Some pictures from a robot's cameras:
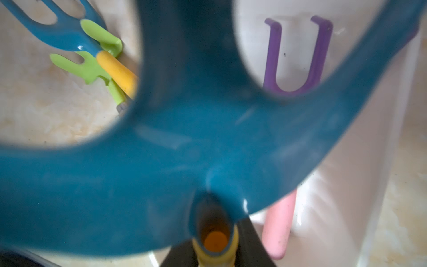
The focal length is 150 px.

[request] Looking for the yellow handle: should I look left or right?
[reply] left
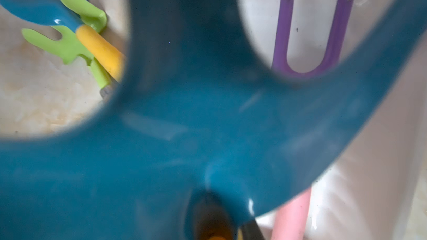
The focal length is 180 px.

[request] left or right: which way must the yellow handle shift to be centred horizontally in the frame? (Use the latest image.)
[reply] right
